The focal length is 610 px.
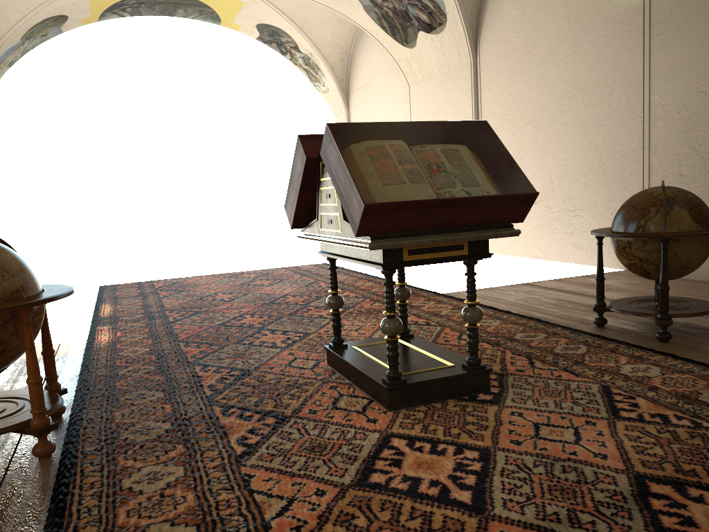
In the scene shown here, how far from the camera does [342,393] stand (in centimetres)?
457

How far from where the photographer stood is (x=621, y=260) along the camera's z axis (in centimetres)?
596

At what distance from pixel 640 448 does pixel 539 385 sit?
3.83 feet

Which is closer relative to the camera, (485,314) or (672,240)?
(672,240)

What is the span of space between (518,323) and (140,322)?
4685 mm

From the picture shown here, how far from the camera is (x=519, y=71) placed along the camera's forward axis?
471 inches

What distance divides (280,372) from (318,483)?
2.13 meters

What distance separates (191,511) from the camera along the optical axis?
297cm

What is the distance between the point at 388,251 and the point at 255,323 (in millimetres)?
3746

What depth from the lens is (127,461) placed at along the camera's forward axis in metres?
3.60

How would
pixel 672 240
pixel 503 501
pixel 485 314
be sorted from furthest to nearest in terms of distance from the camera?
pixel 485 314 → pixel 672 240 → pixel 503 501

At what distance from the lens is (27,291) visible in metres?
3.82

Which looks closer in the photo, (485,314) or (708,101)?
(485,314)

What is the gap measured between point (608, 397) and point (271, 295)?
608cm

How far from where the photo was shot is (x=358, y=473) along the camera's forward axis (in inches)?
128

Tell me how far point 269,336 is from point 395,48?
11356mm

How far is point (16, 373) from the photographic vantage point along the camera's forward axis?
5.82 m

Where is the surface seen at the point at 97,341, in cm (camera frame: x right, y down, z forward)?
(-289, 71, 691)

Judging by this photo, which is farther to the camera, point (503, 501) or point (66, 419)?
point (66, 419)

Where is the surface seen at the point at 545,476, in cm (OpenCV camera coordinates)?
(96, 100, 309)

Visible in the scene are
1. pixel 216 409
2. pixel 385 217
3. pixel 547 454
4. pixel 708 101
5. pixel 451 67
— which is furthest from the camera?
pixel 451 67

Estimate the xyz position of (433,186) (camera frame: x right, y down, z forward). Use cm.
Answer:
(50, -58, 387)

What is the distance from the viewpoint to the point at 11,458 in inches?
150
